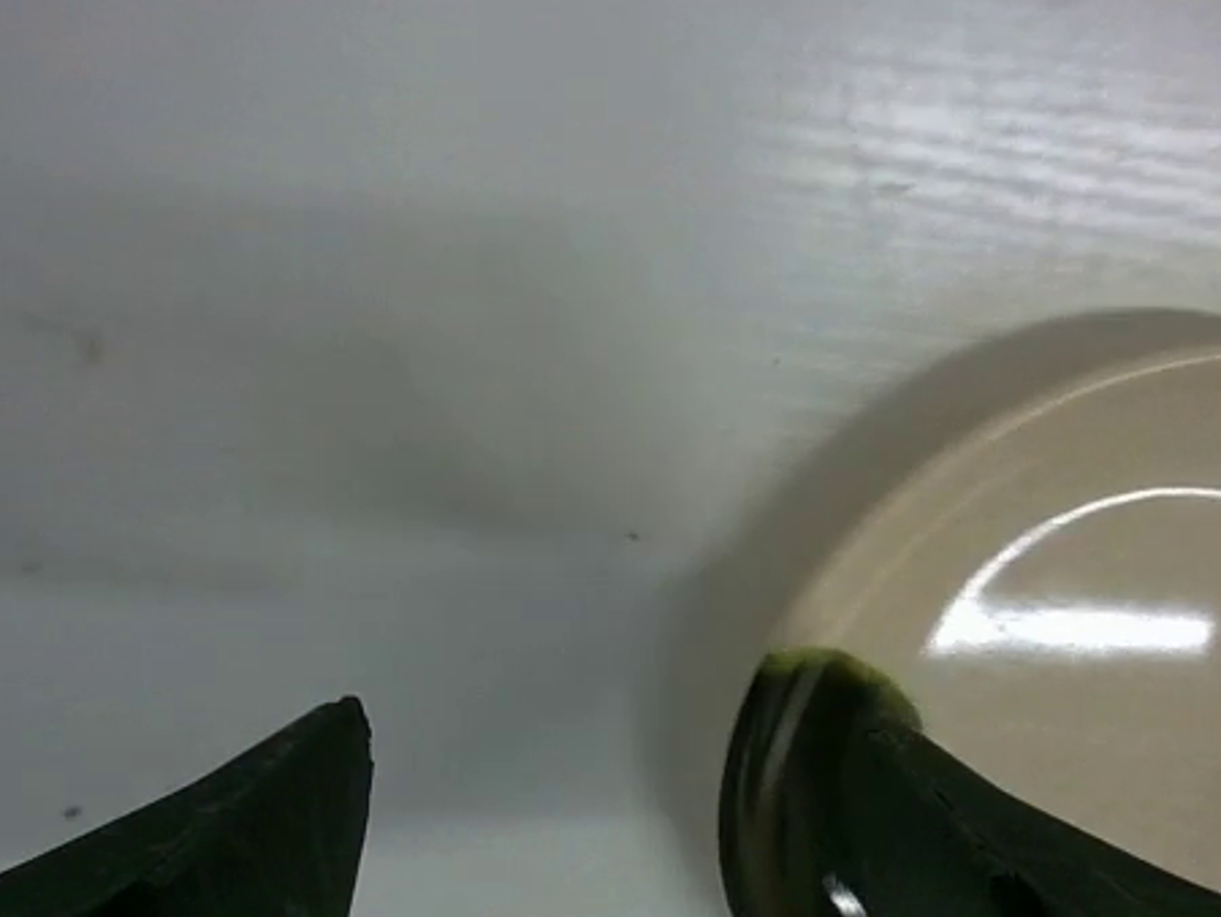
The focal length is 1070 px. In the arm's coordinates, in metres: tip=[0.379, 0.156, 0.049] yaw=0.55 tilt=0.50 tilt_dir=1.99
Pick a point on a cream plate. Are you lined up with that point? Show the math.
Cream plate: pixel (1197, 600)
Going straight down, the gripper lands at: (607, 654)
Gap right in the picture ≈ 0.101 m
Gap up in the picture ≈ 0.005 m
Picture right, in the arm's axes = (cos(yaw), sin(yaw)) = (cos(0.55), sin(0.55)) = (0.853, 0.523)
Picture up, in the arm's axes = (-sin(yaw), cos(yaw)) = (-0.523, 0.853)
Move = gap right · picture right + gap up · picture up = 0.101 · (0.853, 0.523) + 0.005 · (-0.523, 0.853) = (0.084, 0.057) m
Target = tip + move = (0.379, 0.156) + (0.084, 0.057) = (0.463, 0.213) m
Length of the move = √(0.084² + 0.057²) = 0.102 m
Lined up (within 0.02 m)? 0.102 ≥ 0.02, so no
